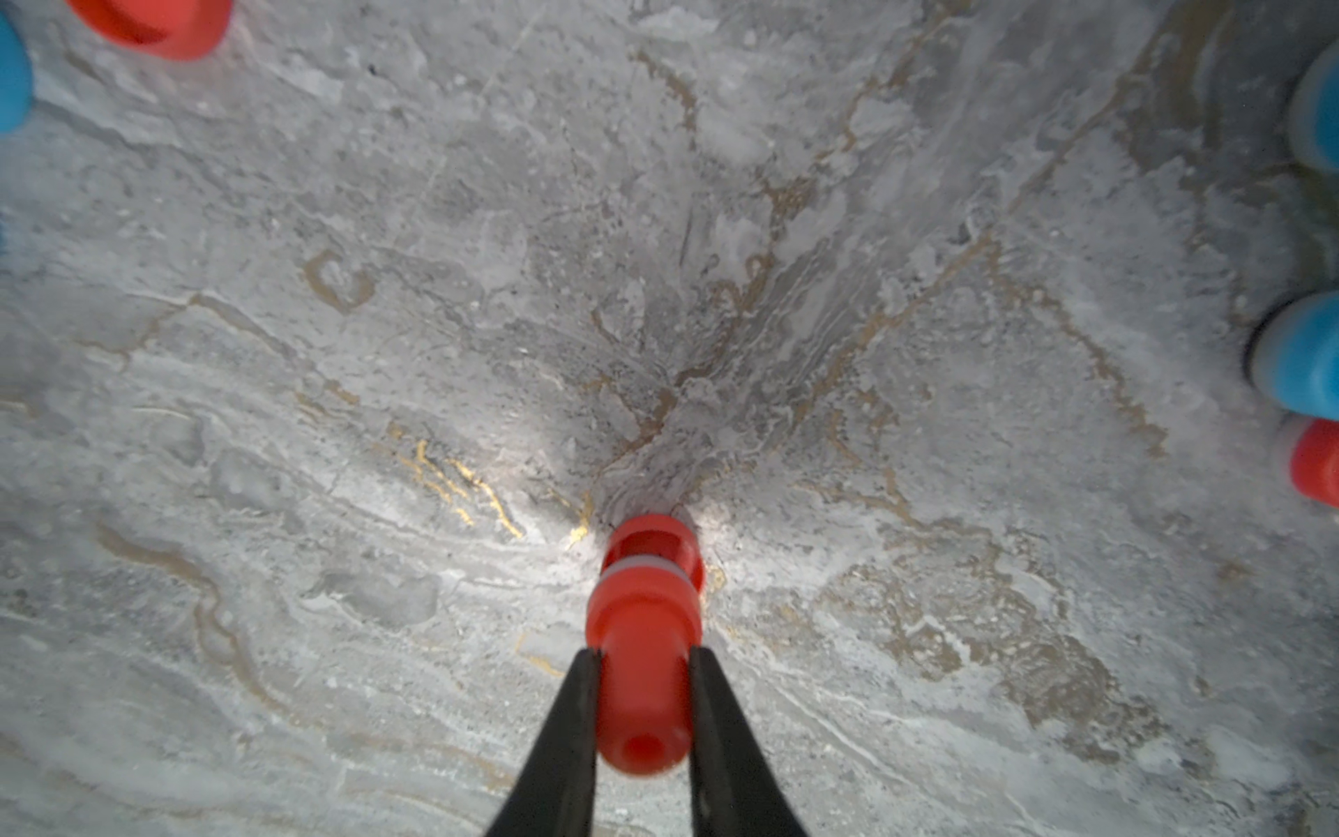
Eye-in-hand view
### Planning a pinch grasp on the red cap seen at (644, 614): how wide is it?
Around 21 millimeters

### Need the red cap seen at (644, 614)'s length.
Around 51 millimeters

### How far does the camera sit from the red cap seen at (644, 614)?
Around 94 millimeters

